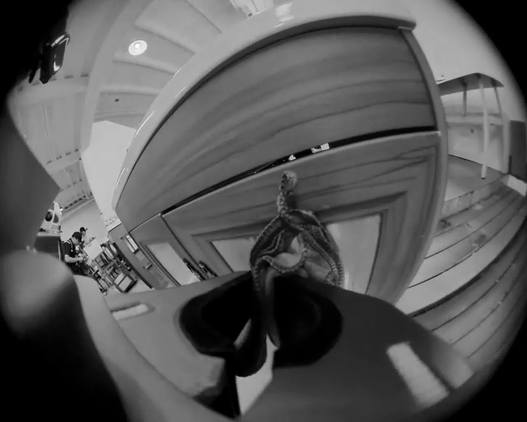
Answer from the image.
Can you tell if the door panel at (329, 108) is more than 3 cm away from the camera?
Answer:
Yes.
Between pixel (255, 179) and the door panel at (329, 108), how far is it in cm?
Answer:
It's about 6.7 cm.
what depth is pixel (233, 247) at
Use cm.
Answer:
Depth: 13.4 cm.
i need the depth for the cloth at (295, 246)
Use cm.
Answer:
The depth is 9.3 cm.
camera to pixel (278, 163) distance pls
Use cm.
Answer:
Roughly 8.0 cm from the viewpoint.
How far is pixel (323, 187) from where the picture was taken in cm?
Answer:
About 7.9 cm from the camera.
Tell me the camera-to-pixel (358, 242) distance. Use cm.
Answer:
9.2 cm, roughly.
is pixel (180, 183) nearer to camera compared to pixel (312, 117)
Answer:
No.
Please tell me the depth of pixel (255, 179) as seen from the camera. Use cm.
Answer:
8.8 cm.
